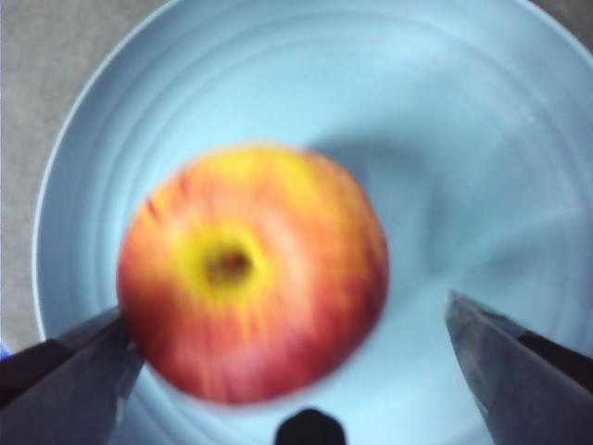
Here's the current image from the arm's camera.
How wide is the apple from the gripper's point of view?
Around 6.2 centimeters, I'd say.
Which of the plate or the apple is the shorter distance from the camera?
The apple is nearer the lens.
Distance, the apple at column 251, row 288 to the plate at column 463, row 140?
9.6 centimeters
